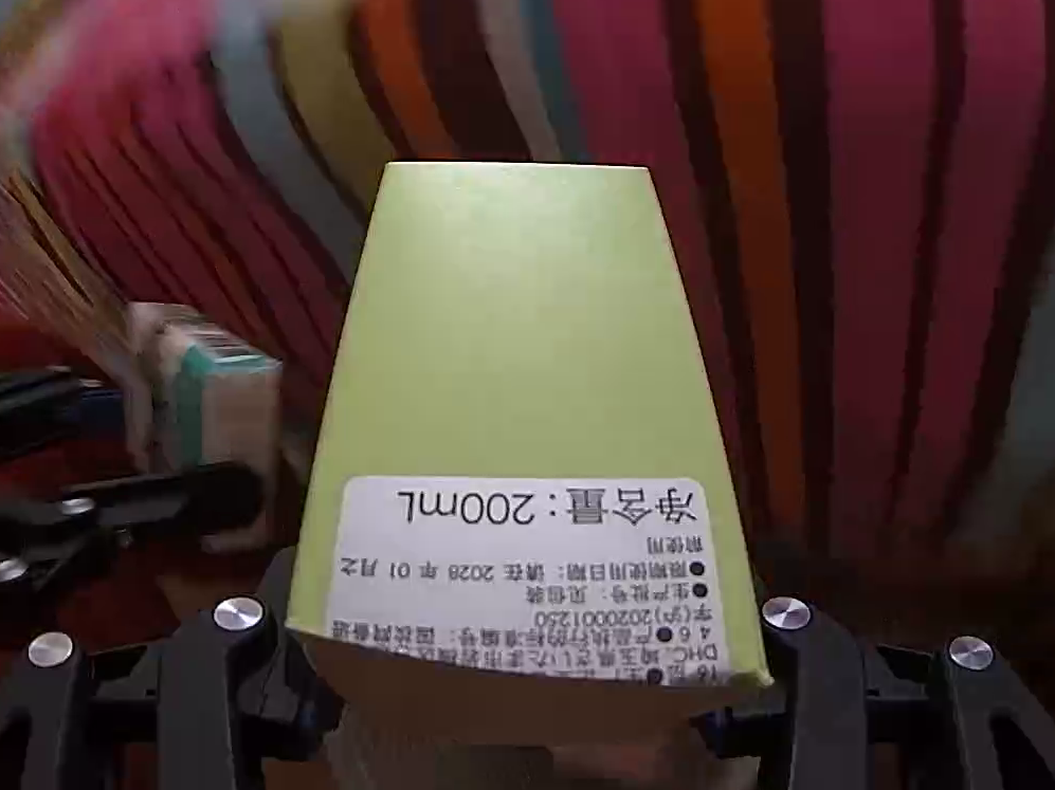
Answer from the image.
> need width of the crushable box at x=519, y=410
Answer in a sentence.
A gripper closing on the crushable box at x=519, y=410 needs an opening of about 2.1 in.
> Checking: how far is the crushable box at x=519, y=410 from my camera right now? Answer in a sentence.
The distance between the lens and the crushable box at x=519, y=410 is 3.3 in.
